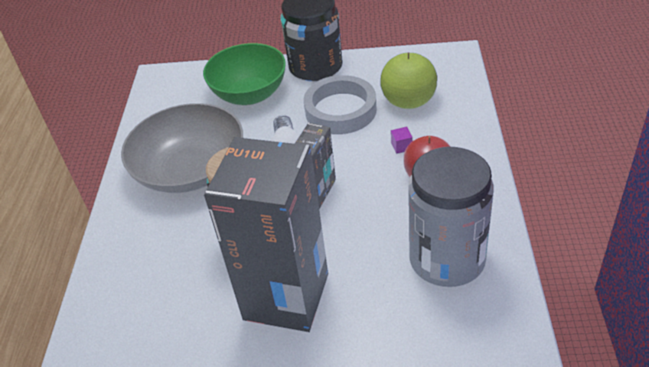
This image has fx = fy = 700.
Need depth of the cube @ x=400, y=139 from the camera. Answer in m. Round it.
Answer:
Close to 0.89 metres.
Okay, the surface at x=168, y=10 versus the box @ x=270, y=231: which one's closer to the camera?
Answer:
the box @ x=270, y=231
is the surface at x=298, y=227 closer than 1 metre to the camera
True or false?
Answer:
true
